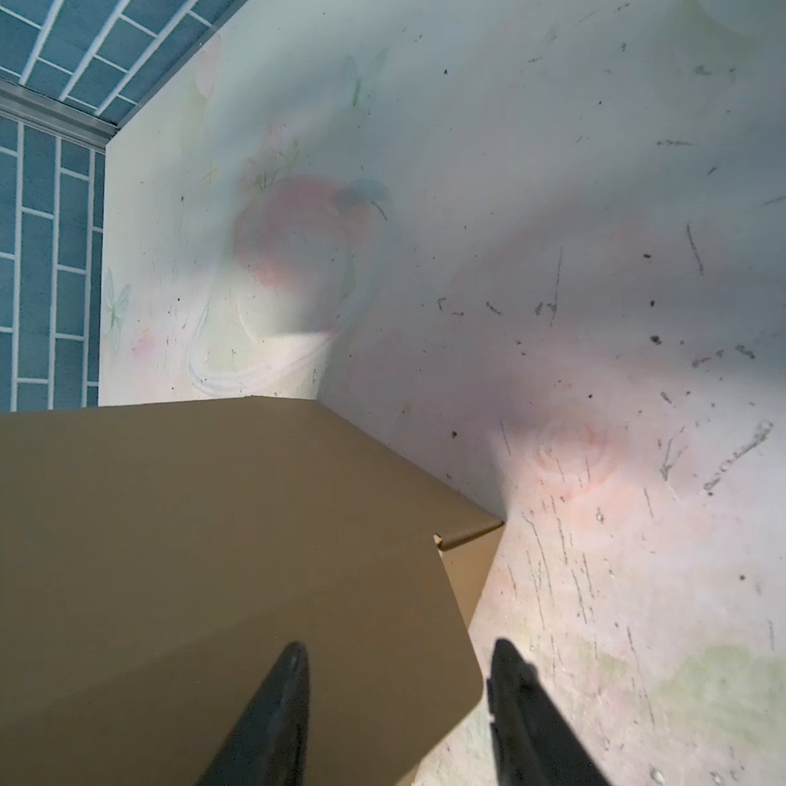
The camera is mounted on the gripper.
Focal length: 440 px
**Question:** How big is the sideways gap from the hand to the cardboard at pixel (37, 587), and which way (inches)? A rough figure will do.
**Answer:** 3 inches to the left.

